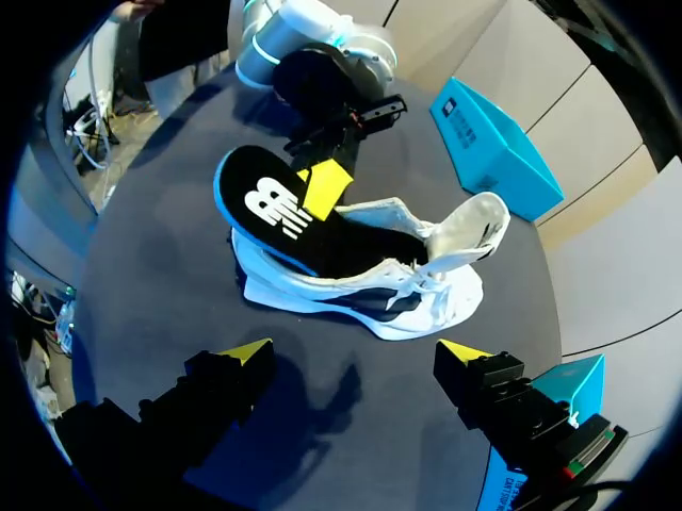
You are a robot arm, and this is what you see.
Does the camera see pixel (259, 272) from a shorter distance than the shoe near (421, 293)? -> Yes.
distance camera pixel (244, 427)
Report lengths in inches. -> 6.3 inches.
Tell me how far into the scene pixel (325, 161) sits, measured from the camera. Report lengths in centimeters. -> 15.2 centimeters.
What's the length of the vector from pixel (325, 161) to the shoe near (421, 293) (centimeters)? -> 14.4 centimeters.
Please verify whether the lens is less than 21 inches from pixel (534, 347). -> Yes.
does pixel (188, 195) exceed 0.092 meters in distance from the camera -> Yes.
